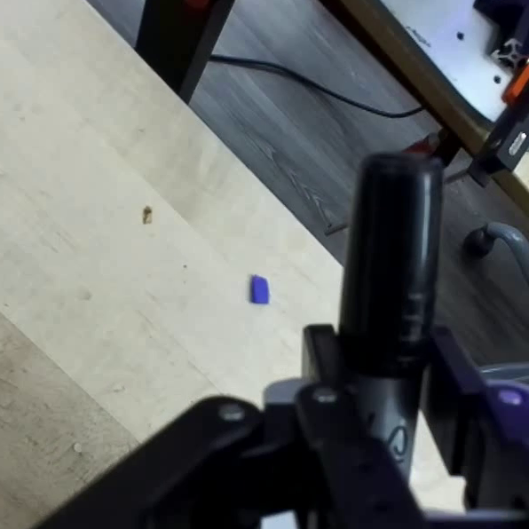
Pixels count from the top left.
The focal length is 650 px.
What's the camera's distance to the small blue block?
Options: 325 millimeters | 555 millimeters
325 millimeters
